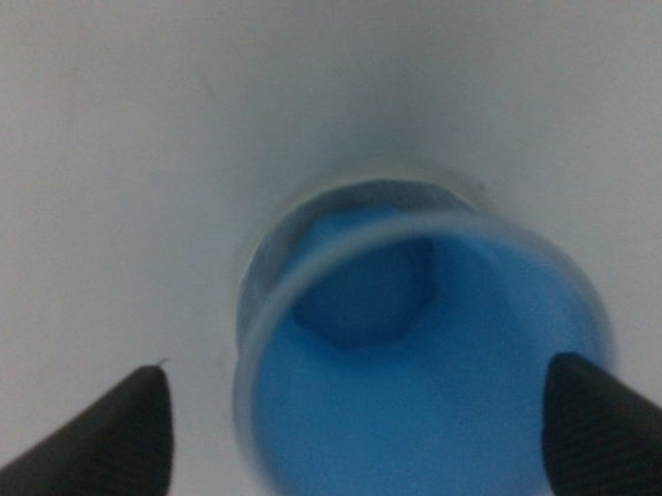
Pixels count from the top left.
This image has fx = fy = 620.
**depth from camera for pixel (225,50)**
It's 17.5 centimeters away.

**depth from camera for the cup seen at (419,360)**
It's 19.6 centimeters away.

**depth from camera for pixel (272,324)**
It's 19.2 centimeters away.

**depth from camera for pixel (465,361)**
It's 19.2 centimeters away.

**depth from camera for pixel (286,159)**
It's 18.4 centimeters away.

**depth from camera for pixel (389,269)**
It's 19.5 centimeters away.

